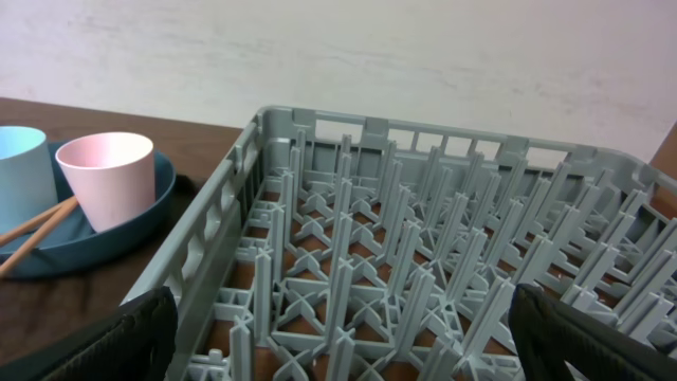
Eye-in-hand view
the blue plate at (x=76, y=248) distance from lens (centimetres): 26
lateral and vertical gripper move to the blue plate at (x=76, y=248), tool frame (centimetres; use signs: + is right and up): (-20, -8)
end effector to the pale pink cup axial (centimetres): 19
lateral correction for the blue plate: left
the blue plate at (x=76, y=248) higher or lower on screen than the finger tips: higher
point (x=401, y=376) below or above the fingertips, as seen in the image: below
